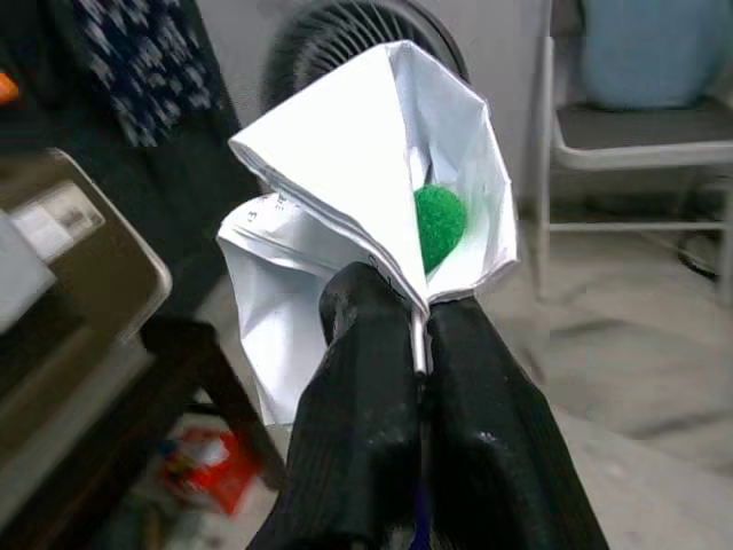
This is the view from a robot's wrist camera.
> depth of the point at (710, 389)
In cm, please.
90.8 cm
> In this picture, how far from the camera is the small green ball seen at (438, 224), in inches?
3.9 in
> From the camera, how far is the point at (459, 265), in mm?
91 mm
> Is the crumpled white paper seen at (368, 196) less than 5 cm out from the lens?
no
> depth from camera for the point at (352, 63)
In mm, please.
103 mm
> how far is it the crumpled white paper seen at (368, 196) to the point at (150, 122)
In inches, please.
44.5 in
